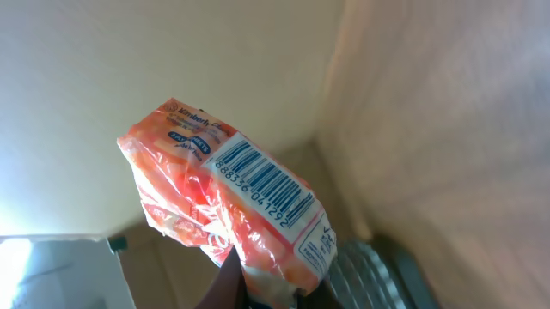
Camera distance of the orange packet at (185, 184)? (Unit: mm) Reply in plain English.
Somewhere near 79 millimetres.
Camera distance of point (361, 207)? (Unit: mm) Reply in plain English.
Somewhere near 628 millimetres.
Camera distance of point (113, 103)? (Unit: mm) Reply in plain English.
Somewhere near 326 millimetres.
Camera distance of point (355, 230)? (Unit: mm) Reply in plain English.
Somewhere near 795 millimetres.
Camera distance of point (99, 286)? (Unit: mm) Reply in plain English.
Somewhere near 2212 millimetres.
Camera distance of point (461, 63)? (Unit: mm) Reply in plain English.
Somewhere near 195 millimetres.
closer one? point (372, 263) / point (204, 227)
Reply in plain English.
Point (204, 227) is nearer the lens.
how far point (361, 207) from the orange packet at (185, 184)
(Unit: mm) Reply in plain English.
My estimate is 603 millimetres.
